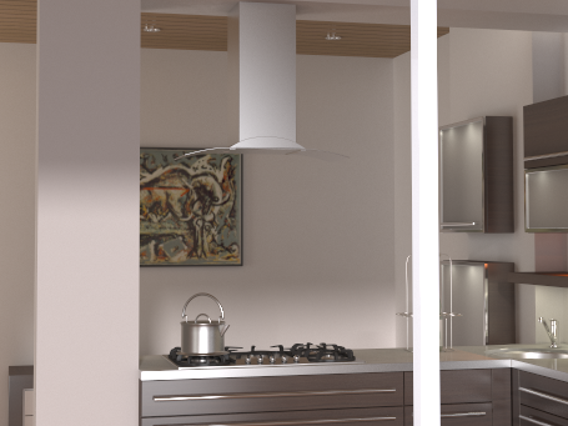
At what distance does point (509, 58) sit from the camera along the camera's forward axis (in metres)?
5.71

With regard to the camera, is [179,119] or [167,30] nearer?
[167,30]

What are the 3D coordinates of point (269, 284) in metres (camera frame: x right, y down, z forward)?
(-0.10, 0.49, 7.62)

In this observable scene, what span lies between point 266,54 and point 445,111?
8.21 feet

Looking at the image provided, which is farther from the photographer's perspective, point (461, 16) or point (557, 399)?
point (461, 16)

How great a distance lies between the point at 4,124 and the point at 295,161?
6.46 feet

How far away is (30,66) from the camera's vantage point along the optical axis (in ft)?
23.8

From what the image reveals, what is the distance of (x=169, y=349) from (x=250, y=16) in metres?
3.32

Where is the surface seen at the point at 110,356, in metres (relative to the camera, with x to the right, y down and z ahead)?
(-0.69, 0.57, 4.44)

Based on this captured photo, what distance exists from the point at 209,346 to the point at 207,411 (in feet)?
0.86

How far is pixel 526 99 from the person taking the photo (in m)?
5.53

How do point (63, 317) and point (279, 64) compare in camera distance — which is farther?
point (279, 64)

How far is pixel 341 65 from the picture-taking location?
25.5 ft

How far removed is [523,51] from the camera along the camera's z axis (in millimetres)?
5558

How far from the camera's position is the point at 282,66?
4713mm

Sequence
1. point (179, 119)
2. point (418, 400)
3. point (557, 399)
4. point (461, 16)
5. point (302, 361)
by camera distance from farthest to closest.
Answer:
point (179, 119), point (461, 16), point (302, 361), point (557, 399), point (418, 400)

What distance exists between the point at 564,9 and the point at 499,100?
0.93m

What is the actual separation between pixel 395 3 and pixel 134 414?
2046mm

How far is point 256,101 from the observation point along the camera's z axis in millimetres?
4682

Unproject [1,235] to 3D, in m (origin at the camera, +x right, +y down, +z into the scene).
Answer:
(-1.83, 0.14, 7.19)

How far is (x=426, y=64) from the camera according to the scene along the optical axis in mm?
1136

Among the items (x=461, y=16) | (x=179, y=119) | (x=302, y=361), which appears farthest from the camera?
(x=179, y=119)

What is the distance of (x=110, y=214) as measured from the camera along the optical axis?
445 centimetres
